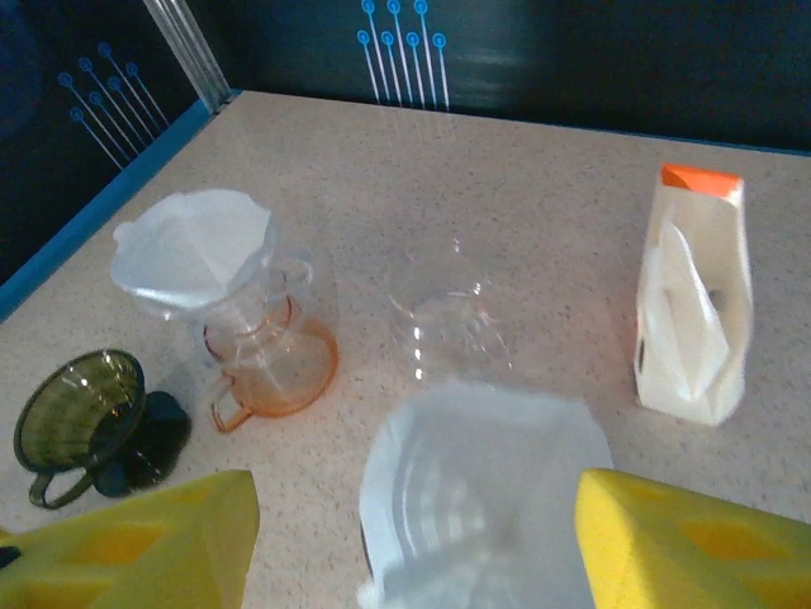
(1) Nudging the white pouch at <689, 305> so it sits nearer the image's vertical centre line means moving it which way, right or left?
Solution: left
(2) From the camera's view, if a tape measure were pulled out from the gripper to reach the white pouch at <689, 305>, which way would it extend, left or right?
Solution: right
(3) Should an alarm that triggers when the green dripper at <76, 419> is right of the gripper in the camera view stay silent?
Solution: yes
